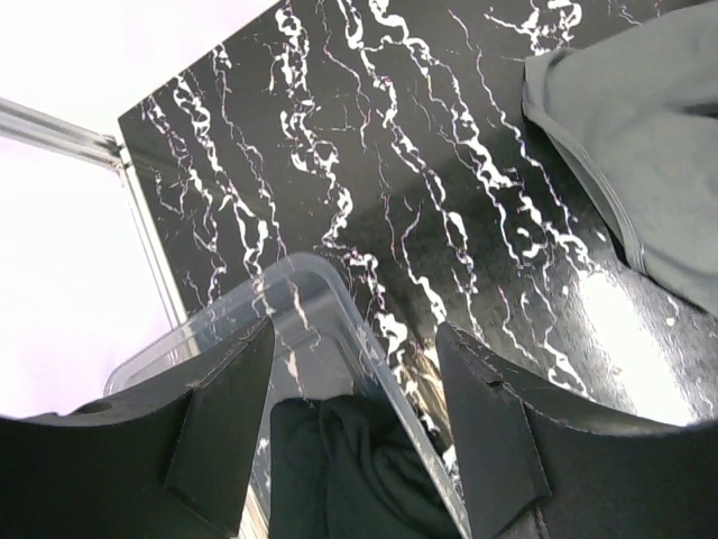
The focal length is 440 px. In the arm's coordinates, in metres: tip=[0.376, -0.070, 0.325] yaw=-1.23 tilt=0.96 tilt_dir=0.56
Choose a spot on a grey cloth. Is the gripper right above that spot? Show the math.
Grey cloth: pixel (624, 106)
Where the gripper would land: (450, 311)
Error right in the image ≈ 0.162 m
Error up in the image ≈ 0.194 m
Image right, in the arm's axes = (cos(yaw), sin(yaw)) = (cos(-1.23), sin(-1.23)) = (0.334, -0.942)
Image up, in the arm's axes = (-sin(yaw), cos(yaw)) = (0.942, 0.334)
Move = error right × image right + error up × image up = 0.162 × (0.334, -0.942) + 0.194 × (0.942, 0.334) = (0.237, -0.088) m
New position = tip + move = (0.376, -0.070) + (0.237, -0.088) = (0.613, -0.158) m
Distance to move = √(0.237² + (-0.088)²) = 0.253 m
Lined up (within 0.02 m)? 0.253 ≥ 0.02, so no
